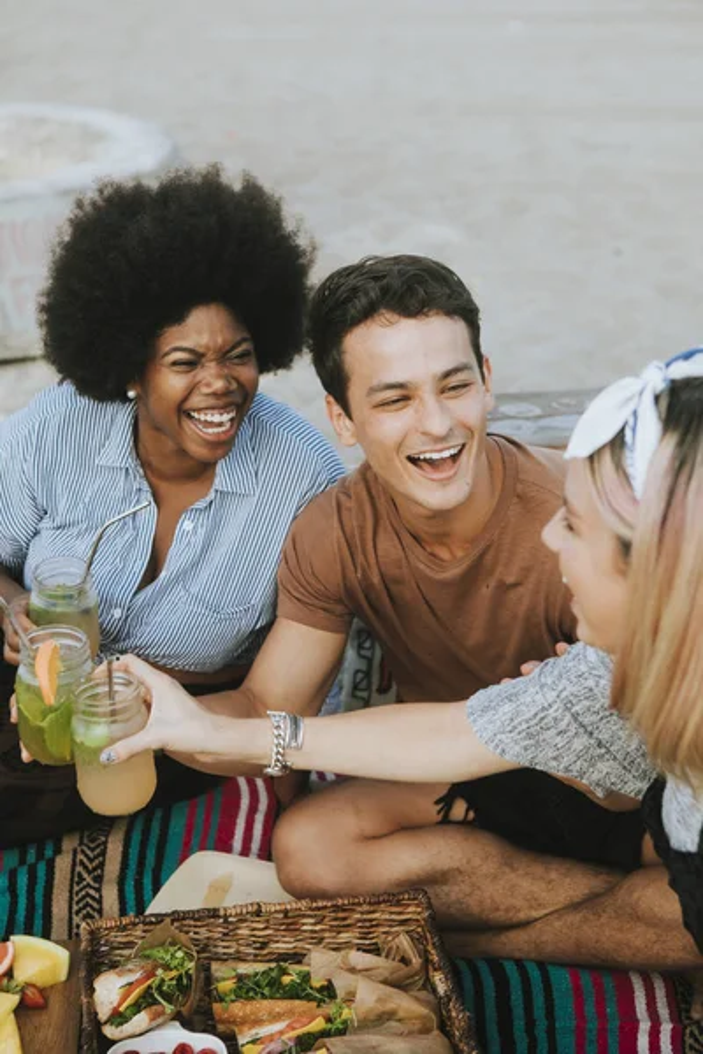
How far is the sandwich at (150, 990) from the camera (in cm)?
241.6
